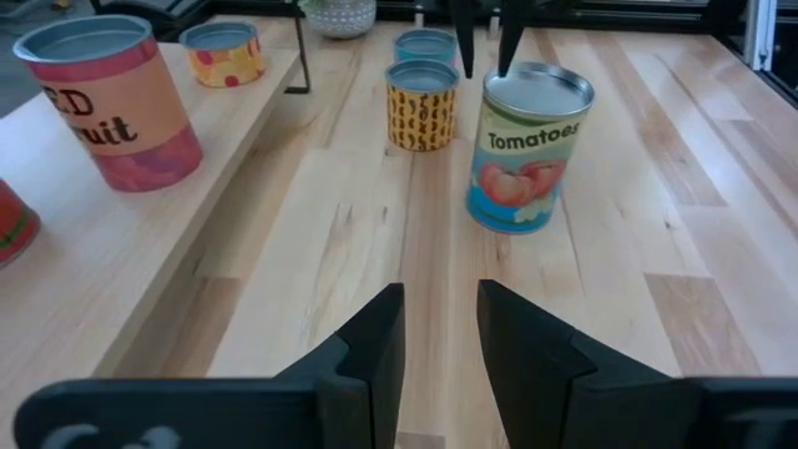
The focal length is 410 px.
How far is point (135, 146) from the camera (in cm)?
23.6
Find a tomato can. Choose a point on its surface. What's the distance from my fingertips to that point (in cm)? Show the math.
Where the fingertips would meet: pixel (440, 299), depth ≈ 11.0 cm
Tomato can: pixel (526, 147), depth ≈ 24.5 cm
Ahead = object depth − fingertip depth = 24.5 − 11.0 = 13.5 cm
Right of the fingertips ≈ 6.5 cm
Down from the fingertips ≈ -6.8 cm
Straight-line distance = √(ahead² + right² + down²) = √(13.5² + 6.5² + (-6.8)²) = 16.5 cm
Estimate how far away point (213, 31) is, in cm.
35.7
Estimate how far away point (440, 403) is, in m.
0.210
